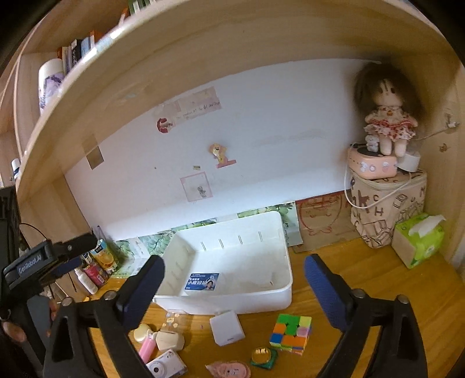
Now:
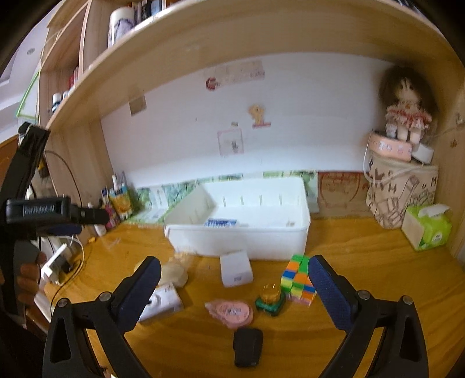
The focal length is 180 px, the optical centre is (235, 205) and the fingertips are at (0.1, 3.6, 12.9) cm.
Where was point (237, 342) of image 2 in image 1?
out of view
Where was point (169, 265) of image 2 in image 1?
[164, 331]
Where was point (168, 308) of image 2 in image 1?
[174, 373]
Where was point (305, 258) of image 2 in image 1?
[291, 318]
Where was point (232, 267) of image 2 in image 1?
[223, 333]
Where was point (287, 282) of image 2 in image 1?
[276, 344]
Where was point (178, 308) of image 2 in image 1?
[183, 372]
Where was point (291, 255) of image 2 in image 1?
[278, 311]
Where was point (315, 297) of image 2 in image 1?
[306, 345]
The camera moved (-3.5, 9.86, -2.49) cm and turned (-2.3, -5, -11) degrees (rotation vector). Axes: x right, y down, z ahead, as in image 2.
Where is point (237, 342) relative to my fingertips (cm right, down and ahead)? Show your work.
In image 1: out of view, so can't triangulate
Depth by eye: about 18.3 cm
Right of the camera: about 0.3 cm
Down from the camera: about 17.7 cm
Offset = (right, down, depth) - fingertips = (0.3, 17.7, 18.3) - (0.1, 3.6, 12.9) = (0.2, 14.1, 5.4) cm
Between the fingers? no
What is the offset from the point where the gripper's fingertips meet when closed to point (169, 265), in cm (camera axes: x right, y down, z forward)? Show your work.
In image 1: (164, 331)
Lens distortion: too large to triangulate
Depth by eye: about 33.4 cm
Right of the camera: about -13.3 cm
Down from the camera: about 12.2 cm
Offset = (right, down, depth) - fingertips = (-13.3, 12.2, 33.4) - (0.1, 3.6, 12.9) = (-13.4, 8.6, 20.5) cm
Between the fingers? no
